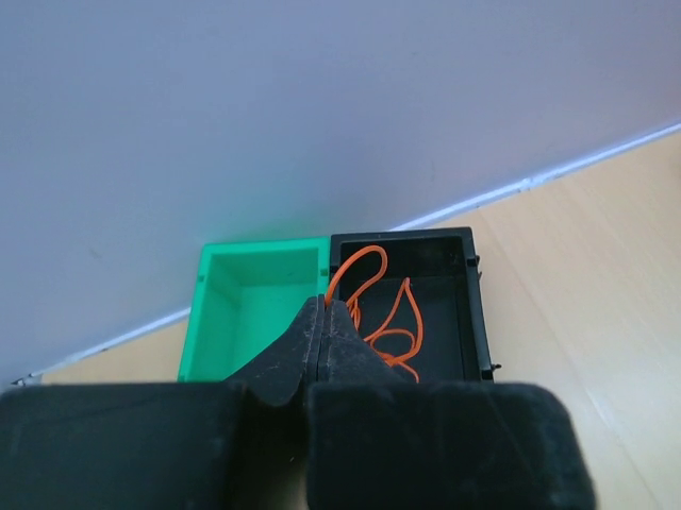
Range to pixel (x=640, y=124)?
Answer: Looks like 0.423 m.
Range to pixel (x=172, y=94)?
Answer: Looks like 0.232 m.
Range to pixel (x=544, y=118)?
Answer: Looks like 0.363 m.
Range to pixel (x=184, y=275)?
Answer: Looks like 0.393 m.
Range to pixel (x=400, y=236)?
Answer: Looks like 0.352 m.
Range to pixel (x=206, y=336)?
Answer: Looks like 0.358 m.
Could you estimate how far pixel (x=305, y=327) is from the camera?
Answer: Around 0.112 m.
